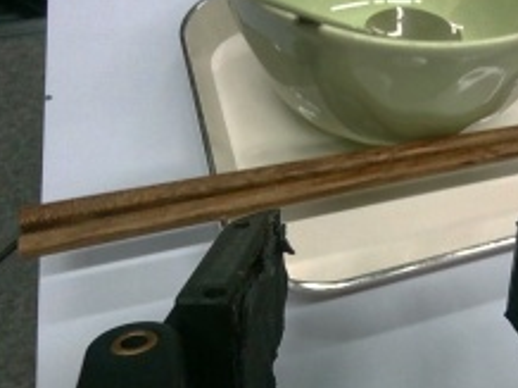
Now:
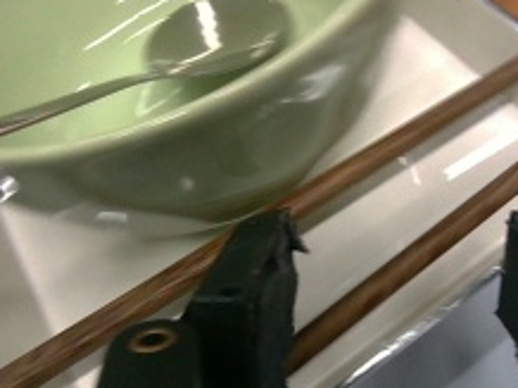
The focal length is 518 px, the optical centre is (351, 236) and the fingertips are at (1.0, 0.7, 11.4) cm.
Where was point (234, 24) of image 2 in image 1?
[418, 31]
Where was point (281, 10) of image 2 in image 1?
[454, 35]
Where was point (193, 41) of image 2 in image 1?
[392, 26]
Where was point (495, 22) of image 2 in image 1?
out of view
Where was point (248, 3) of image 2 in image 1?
[432, 23]
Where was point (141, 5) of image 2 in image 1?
out of view
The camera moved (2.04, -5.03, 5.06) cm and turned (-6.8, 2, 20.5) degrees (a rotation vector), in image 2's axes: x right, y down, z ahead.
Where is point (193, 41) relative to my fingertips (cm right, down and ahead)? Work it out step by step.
Match in image 1: (392, 26)
Lens distortion: small
Corrected for the turn = (392, 26) rotated by (6.8, -2, -20.5) degrees = (284, -46)
Disparity in x = 284 - 193 = 91 px
Pixels from centre = 284 - 351 = -67 px
Depth = (focal length × move right - pixels from centre × move ahead) / disparity = (518 × 2.04 - (-67) × 5.06) / 91 = (1056.72 - (-339.02)) / 91 = 1395.74 / 91 = 15.3 cm
Right of the camera = (x - centre x) × depth / focal length = (193 - 351) × 15.3 / 518 = -4.7 cm
Down from the camera = (y - centre y) × depth / focal length = (41 - 236) × 15.3 / 518 = -5.8 cm
Offset = (right, down, depth) - fingertips = (-4.7, -5.8, 15.3) - (1.0, 0.7, 11.4) = (-5.7, -6.5, 3.9) cm
If I closed now, would that point be between the fingertips? no
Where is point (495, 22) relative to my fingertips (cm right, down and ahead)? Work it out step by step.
Match in image 1: out of view, so can't triangulate
Depth ≈ 13.9 cm
Right of the camera = (x - centre x) × depth / focal length = (495 - 351) × 13.9 / 518 = 3.9 cm
Down from the camera = (y - centre y) × depth / focal length = (22 - 236) × 13.9 / 518 = -5.7 cm
Offset = (right, down, depth) - fingertips = (3.9, -5.7, 13.9) - (1.0, 0.7, 11.4) = (2.9, -6.4, 2.5) cm
If I closed now, would that point be between the fingertips? no
